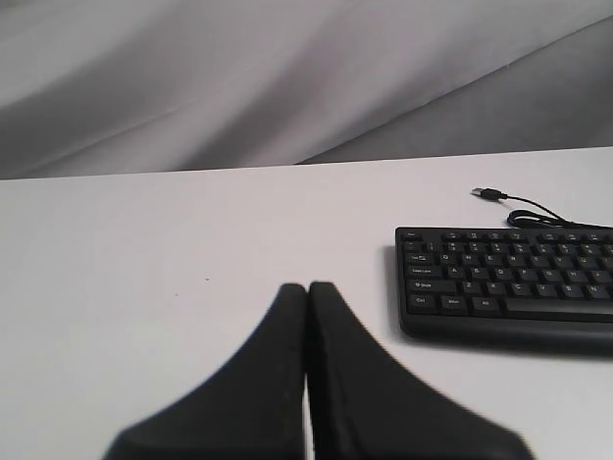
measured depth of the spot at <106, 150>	31 in
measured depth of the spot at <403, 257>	16 in
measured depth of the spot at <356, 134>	32 in
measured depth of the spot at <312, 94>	30 in
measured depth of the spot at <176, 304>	17 in
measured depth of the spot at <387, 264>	18 in
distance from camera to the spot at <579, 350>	14 in
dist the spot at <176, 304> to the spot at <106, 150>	18 in
